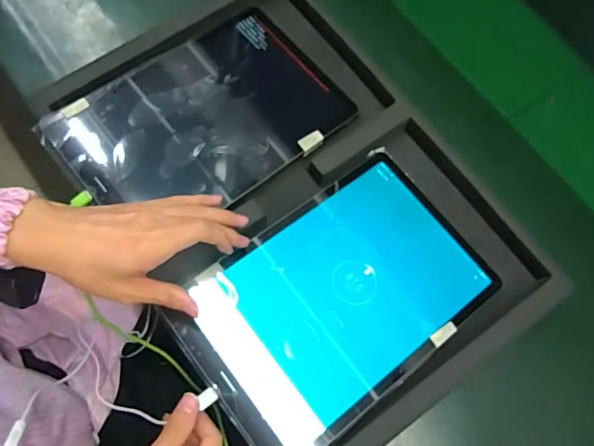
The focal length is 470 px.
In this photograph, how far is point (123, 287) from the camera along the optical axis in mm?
327

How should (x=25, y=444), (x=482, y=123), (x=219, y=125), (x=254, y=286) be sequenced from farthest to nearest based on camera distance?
(x=482, y=123) → (x=219, y=125) → (x=254, y=286) → (x=25, y=444)

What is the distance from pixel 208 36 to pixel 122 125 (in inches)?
5.21

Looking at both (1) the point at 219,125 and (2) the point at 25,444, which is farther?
(1) the point at 219,125

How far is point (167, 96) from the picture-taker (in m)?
0.44

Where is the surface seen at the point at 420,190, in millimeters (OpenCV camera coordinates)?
(116, -31, 450)

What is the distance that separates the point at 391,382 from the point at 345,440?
0.06 metres

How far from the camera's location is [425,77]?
50.2 centimetres

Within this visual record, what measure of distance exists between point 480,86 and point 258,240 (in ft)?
0.97

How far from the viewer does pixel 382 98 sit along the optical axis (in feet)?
1.52

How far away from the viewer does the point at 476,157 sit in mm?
485

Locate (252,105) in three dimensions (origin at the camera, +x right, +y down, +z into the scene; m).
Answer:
(-0.044, -0.115, 0.459)

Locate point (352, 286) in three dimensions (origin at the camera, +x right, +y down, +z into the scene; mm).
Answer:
(47, 55, 403)

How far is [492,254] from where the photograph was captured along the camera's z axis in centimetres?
43.1

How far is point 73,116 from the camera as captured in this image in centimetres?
41.7

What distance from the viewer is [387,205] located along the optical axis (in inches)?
17.20

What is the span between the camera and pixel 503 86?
50.4cm

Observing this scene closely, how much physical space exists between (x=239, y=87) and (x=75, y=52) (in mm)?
192

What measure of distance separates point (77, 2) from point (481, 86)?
0.45 m

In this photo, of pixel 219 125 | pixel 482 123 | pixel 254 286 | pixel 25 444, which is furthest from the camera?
pixel 482 123

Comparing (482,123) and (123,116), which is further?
(482,123)

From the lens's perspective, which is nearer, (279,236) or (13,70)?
(279,236)

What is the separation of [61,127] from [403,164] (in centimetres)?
31.9
